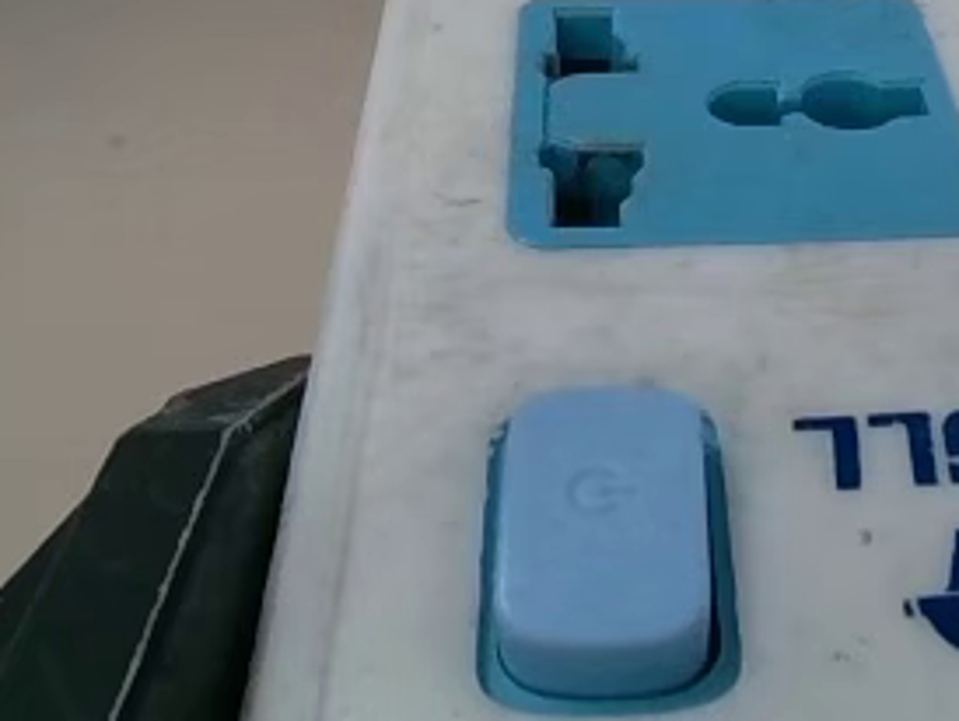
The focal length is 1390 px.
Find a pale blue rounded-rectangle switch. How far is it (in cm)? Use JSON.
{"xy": [600, 544], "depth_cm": 6.7}
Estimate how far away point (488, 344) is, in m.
0.081
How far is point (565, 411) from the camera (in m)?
0.072
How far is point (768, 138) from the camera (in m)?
0.098
